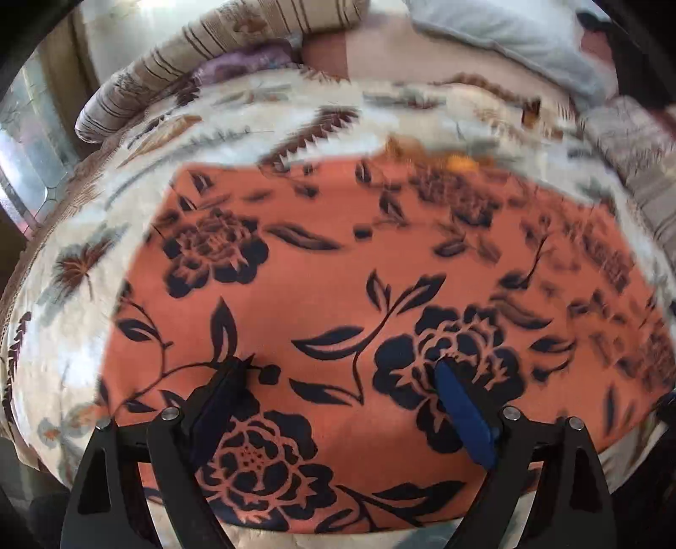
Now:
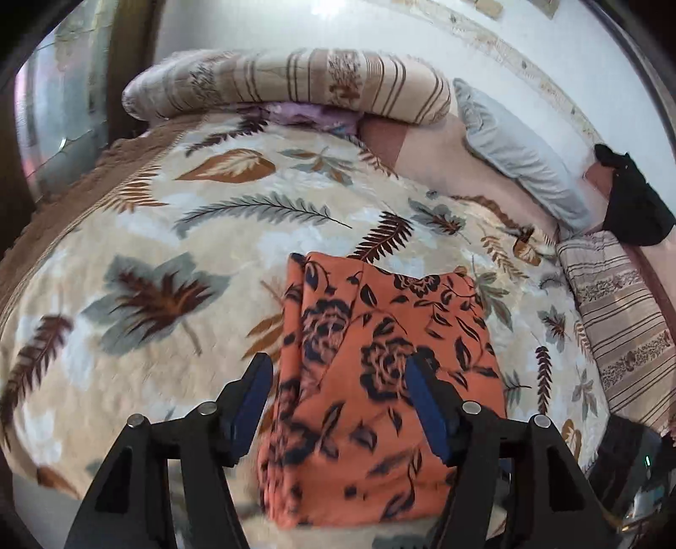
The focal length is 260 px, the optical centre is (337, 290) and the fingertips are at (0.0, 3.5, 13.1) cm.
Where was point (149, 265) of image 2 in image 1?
[79, 244]
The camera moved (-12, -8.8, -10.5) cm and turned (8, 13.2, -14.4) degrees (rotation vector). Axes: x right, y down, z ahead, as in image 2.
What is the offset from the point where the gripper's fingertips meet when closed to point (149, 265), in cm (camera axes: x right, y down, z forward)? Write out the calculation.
In image 1: (79, 244)
Lens distortion: too large to triangulate
Estimated depth ≈ 23.3 cm
Right of the camera ≈ -20.9 cm
Down from the camera ≈ -2.7 cm
Offset = (right, down, depth) - fingertips = (-20.9, -2.7, 23.3) - (0.0, 3.5, 13.1) = (-20.9, -6.2, 10.2) cm
Between the fingers? no
